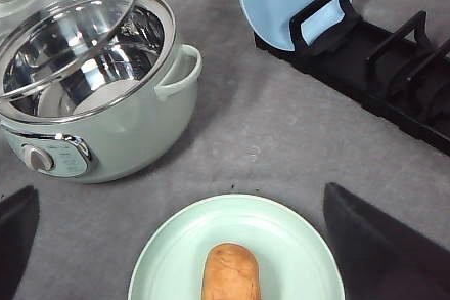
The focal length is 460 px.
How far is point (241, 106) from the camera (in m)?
0.61
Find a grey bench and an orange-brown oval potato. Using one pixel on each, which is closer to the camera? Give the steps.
Grey bench: at (255, 141), depth ~ 57.1 cm
Orange-brown oval potato: at (231, 288), depth ~ 40.4 cm
Compare the depths: 40.4 < 57.1
Closer: orange-brown oval potato
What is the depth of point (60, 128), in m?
0.48
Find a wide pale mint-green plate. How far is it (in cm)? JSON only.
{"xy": [164, 275], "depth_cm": 47.1}
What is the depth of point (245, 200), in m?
0.50
